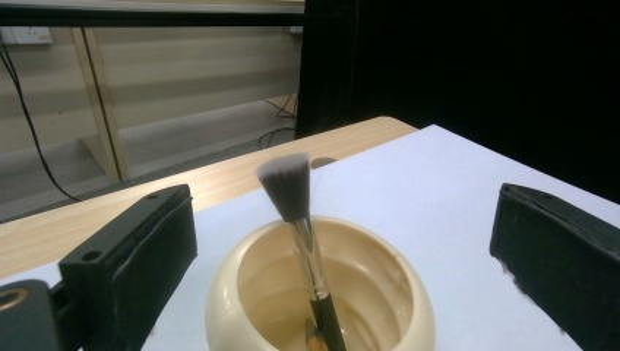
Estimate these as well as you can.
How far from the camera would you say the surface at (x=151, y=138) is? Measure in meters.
around 1.517 m
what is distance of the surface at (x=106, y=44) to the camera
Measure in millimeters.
around 1105 mm
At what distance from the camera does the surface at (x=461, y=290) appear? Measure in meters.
around 0.269 m
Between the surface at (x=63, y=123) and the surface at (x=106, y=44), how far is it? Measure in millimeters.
around 315 mm
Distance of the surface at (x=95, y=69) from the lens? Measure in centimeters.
around 110.6 cm
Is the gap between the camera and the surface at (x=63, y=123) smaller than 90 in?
yes
